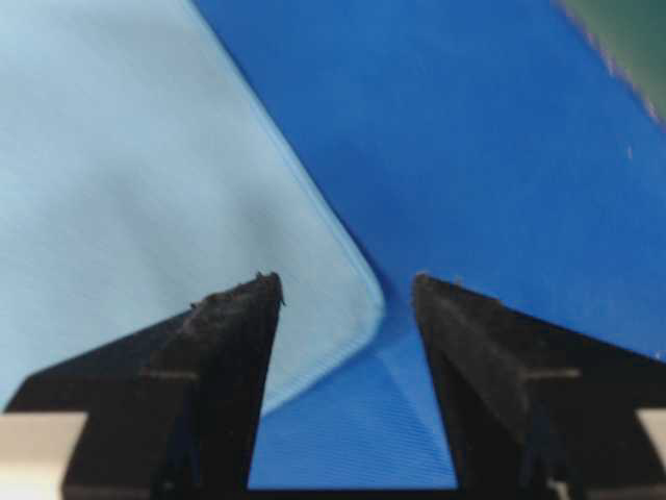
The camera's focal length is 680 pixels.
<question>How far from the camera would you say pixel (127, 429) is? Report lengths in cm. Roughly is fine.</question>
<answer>I'd say 8 cm.</answer>
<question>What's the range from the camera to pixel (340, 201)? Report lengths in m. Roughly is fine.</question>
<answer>Estimated at 0.29 m.</answer>
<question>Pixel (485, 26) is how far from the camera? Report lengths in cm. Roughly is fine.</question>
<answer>The camera is 32 cm from pixel (485, 26).</answer>
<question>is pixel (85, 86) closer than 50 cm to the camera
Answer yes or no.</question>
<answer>Yes</answer>
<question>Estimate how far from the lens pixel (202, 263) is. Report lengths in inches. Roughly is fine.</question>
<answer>It's 11 in away.</answer>
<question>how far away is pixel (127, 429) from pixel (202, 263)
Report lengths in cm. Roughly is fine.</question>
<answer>About 21 cm.</answer>
